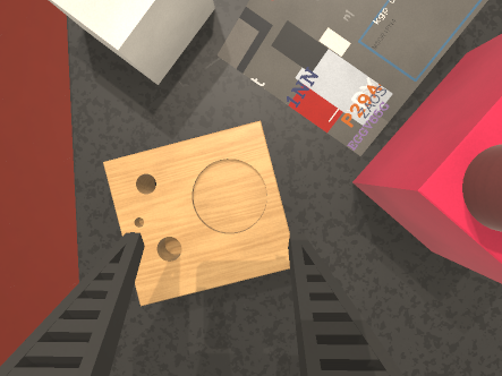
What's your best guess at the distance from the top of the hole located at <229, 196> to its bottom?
3 millimeters
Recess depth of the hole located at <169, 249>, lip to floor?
14 millimeters
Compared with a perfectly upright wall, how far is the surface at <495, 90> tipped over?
0 deg
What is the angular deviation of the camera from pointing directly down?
3 deg
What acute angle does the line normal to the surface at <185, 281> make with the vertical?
0 deg
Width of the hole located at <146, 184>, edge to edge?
10 millimeters
